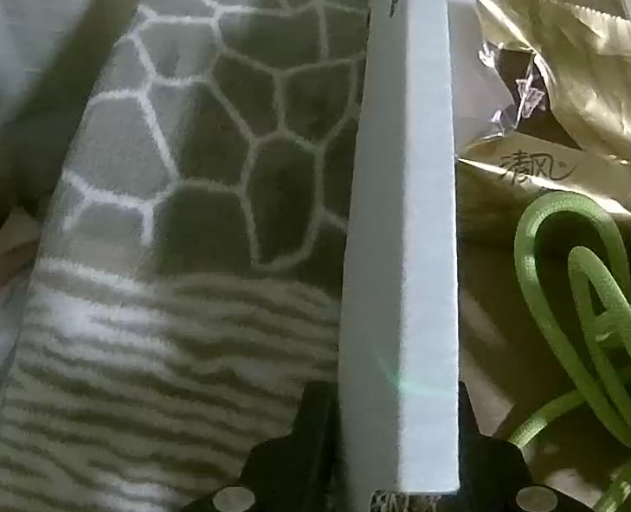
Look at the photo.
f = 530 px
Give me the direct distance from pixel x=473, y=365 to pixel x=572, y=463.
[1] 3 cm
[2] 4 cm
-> 2
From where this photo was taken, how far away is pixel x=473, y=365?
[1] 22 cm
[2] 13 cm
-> 2
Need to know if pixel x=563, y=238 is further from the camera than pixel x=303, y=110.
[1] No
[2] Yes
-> 1
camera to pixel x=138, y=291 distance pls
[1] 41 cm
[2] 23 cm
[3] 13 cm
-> 3
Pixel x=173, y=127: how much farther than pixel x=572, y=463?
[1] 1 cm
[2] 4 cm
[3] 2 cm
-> 3
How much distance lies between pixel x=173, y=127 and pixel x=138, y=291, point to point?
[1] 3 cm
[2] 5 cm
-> 2
